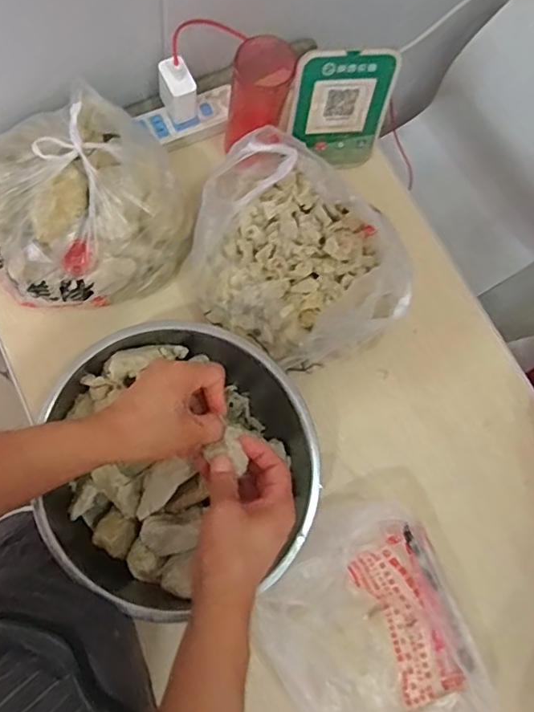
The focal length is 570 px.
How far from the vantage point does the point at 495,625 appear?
68.0 cm

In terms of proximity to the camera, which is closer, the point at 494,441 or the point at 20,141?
the point at 20,141

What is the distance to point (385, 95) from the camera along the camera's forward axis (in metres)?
0.669

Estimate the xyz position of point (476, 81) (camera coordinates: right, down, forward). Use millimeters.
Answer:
(345, -465, 990)

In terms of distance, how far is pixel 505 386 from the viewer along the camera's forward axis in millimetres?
725

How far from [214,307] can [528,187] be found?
648 millimetres

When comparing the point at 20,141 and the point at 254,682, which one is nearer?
the point at 20,141

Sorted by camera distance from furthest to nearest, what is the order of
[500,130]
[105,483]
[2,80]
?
[500,130]
[2,80]
[105,483]

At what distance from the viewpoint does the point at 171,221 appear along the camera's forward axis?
0.607m

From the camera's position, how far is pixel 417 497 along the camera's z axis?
0.675m

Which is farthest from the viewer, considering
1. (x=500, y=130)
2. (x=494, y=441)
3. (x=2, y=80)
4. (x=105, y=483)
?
(x=500, y=130)

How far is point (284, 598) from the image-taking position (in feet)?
1.853

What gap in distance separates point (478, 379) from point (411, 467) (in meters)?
0.132

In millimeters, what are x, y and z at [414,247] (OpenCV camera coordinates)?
(179, -138, 740)

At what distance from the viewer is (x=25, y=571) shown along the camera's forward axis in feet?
1.614

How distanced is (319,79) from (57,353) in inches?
17.40

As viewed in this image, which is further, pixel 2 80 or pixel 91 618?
pixel 2 80

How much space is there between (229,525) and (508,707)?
0.411 metres

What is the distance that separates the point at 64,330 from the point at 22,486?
0.297 m

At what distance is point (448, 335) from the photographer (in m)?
0.720

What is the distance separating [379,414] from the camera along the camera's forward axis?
706 millimetres

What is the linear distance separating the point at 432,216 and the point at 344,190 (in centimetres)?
65.7

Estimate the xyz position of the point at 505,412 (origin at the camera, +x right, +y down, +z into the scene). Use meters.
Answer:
(0.271, 0.062, 0.721)
